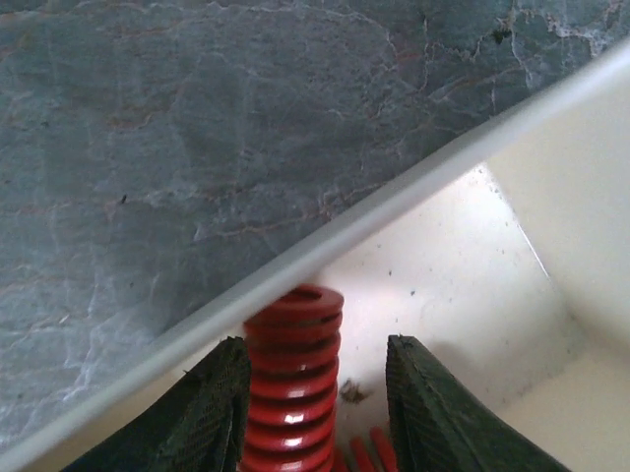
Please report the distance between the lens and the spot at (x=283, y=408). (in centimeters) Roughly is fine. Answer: 10 cm
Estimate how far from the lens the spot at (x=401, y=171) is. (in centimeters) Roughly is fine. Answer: 13 cm
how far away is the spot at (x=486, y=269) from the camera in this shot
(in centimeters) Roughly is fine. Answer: 14 cm
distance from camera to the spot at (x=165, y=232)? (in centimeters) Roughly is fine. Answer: 13 cm
